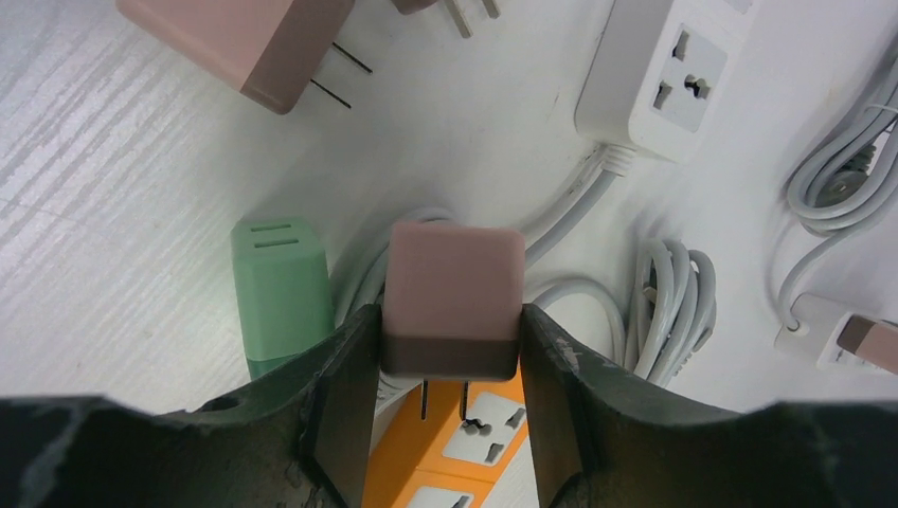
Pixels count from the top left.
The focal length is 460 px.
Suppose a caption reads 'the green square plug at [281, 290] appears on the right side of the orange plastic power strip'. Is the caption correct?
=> No.
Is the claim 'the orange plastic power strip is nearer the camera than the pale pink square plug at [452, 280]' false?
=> Yes.
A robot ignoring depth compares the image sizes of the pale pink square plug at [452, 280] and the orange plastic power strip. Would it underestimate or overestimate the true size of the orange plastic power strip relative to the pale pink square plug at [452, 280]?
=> Underestimate.
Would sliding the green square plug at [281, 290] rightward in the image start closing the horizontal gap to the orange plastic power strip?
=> Yes.
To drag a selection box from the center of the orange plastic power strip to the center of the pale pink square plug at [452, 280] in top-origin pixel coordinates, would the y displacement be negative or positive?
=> Negative.
